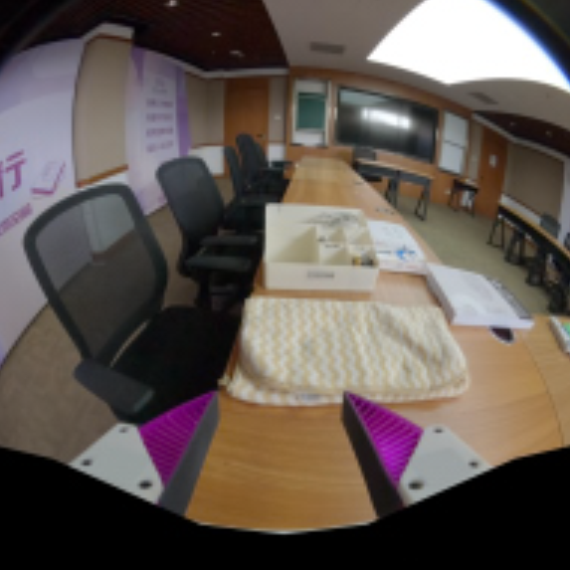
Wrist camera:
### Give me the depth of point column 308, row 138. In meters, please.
4.740 m.

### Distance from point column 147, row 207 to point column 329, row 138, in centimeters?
373.7 cm.

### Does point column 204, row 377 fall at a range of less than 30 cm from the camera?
No.

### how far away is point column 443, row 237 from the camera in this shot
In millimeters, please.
3098 mm.

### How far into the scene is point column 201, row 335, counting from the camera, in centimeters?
80.9 cm.

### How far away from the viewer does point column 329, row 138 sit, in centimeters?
468.6 cm.

